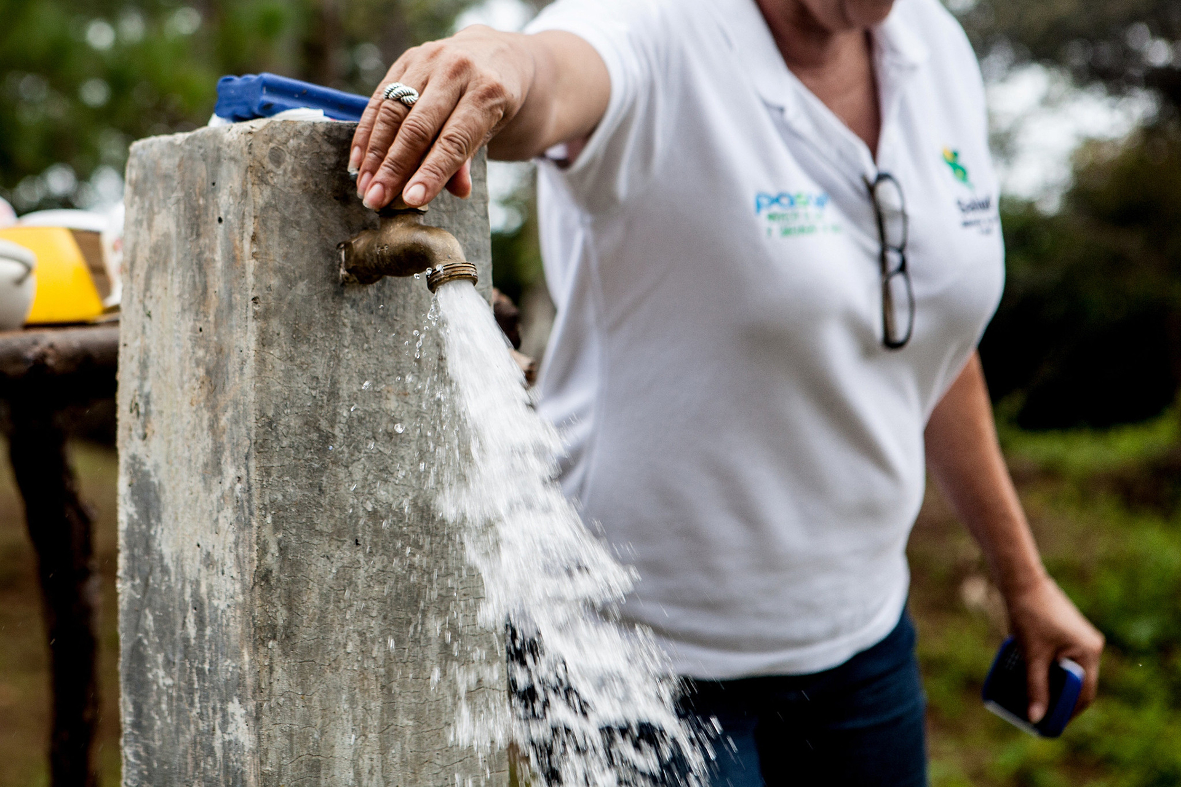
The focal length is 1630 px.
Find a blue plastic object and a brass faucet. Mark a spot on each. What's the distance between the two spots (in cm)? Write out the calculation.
Blue plastic object: at (281, 98), depth ≈ 108.0 cm
Brass faucet: at (404, 250), depth ≈ 102.6 cm
Offset in the image plane ≈ 13.7 cm
Depth offset = 108.0 - 102.6 = 5.4 cm
Straight-line distance = √(offset in the image plane² + depth offset²) = √(13.7² + 5.4²) = 14.7 cm
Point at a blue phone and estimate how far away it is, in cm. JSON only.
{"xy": [1017, 695], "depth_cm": 159.3}
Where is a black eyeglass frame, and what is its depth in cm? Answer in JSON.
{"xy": [886, 267], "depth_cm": 130.9}
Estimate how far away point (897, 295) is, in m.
1.32
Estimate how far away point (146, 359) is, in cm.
114.0
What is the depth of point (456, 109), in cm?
99.9
